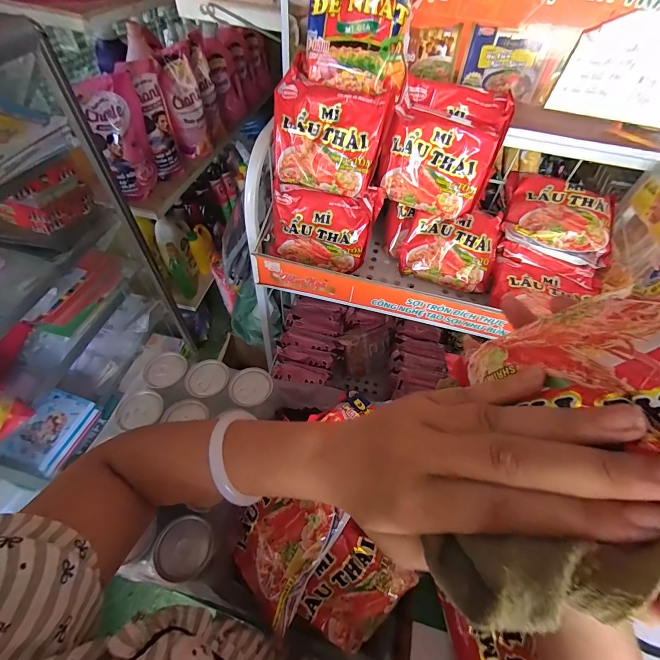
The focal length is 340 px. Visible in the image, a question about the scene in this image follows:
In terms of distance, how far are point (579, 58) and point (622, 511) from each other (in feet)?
1.559

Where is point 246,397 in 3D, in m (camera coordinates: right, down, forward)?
(-0.101, 0.082, 0.408)

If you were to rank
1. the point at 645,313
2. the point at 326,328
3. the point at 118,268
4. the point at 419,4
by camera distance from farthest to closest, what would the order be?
1. the point at 118,268
2. the point at 326,328
3. the point at 419,4
4. the point at 645,313

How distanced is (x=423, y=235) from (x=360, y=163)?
12.9 cm

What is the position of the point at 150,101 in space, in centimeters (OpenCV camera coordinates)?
(-61.3, -77.8, 114.9)

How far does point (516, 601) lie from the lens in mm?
109

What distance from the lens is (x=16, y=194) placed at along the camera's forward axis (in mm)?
759

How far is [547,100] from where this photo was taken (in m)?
0.403

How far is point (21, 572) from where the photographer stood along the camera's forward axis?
0.175m

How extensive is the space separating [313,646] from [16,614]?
270 mm

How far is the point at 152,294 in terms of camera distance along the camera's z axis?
130.5cm

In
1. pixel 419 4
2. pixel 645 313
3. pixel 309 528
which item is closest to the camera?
pixel 645 313

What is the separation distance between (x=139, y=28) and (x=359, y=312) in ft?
4.938

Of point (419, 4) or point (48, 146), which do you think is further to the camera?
point (48, 146)

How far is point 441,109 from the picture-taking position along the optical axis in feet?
1.338

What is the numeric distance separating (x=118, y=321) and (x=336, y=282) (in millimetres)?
1124

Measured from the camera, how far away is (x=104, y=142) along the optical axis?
108.5 centimetres

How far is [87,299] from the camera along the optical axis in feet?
3.643

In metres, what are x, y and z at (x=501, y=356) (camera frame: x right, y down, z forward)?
(0.090, 0.014, 0.176)

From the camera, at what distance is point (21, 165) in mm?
717

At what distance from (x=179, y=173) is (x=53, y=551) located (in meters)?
1.436

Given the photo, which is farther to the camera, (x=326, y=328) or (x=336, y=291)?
(x=326, y=328)

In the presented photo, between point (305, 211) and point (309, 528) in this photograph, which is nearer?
point (309, 528)
